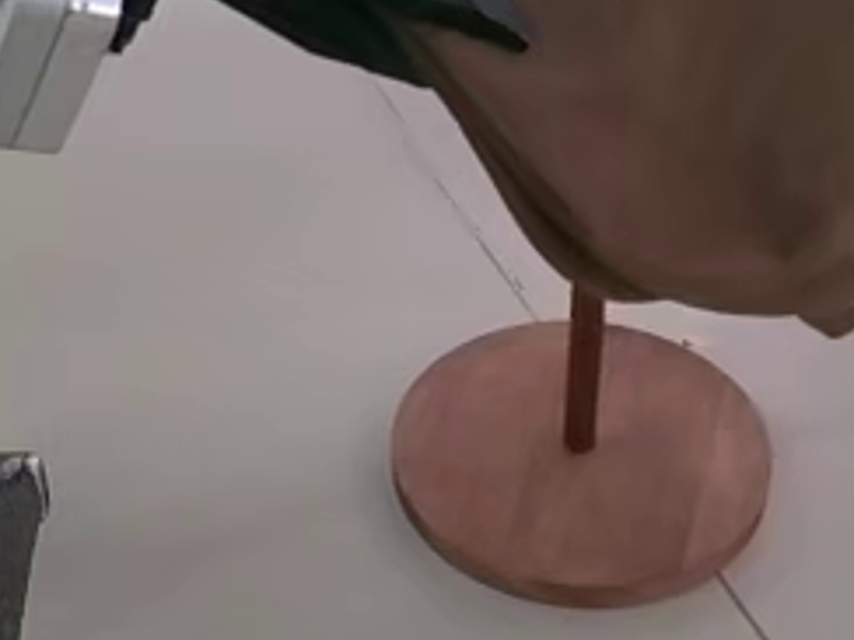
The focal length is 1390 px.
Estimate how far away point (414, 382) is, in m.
0.550
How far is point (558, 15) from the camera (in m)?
0.327
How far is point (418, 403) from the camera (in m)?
0.541
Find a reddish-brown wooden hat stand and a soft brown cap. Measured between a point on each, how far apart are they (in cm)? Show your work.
Reddish-brown wooden hat stand: pixel (582, 463), depth ≈ 51.7 cm
Soft brown cap: pixel (722, 131), depth ≈ 34.3 cm
Difference across the image ≈ 9.0 cm
Depth difference = 51.7 - 34.3 = 17.4 cm
Straight-line distance = √(difference across the image² + depth difference²) = √(9.0² + 17.4²) = 19.6 cm
